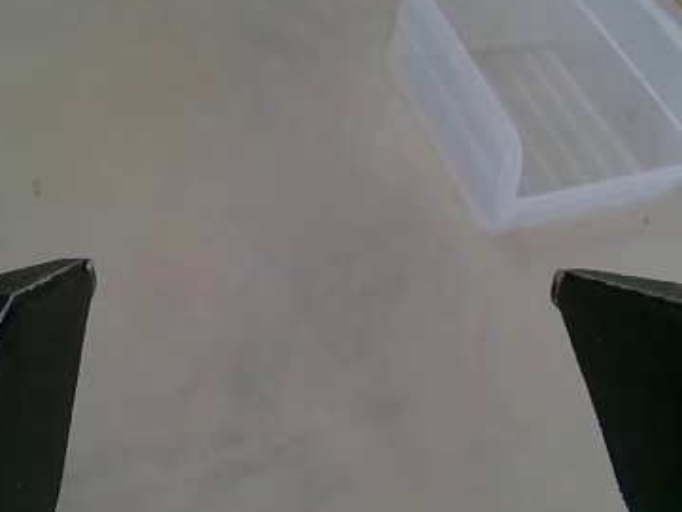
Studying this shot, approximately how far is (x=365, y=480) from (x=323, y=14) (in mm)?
199

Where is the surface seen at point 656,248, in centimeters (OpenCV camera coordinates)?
(11.9, -0.3, 29.6)

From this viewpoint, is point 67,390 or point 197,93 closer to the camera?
point 67,390

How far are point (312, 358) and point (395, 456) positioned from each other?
0.037 meters

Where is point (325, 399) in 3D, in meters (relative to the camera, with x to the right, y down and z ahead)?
(-0.005, 0.042, 0.225)

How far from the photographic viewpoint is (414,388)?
23.5 centimetres

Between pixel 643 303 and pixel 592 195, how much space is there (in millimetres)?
197

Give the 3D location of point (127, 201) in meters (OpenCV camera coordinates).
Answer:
(-0.071, -0.018, 0.243)

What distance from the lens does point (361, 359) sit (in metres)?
0.236

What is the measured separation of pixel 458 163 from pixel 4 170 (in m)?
0.163

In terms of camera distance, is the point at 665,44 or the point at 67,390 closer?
the point at 67,390

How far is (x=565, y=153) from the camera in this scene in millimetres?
312

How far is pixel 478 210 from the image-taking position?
0.918ft

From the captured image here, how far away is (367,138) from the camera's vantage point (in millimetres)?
288

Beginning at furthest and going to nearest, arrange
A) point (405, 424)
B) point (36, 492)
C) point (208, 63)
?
point (208, 63), point (405, 424), point (36, 492)

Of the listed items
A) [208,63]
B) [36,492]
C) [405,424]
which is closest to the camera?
[36,492]

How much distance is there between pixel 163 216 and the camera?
24.4 centimetres

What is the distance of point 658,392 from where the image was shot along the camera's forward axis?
0.277 ft

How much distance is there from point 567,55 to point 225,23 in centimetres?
15.3

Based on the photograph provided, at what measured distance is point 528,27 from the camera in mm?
335

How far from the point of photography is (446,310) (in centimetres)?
25.4

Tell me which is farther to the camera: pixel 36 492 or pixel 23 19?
pixel 23 19

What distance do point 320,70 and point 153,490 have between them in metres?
0.178
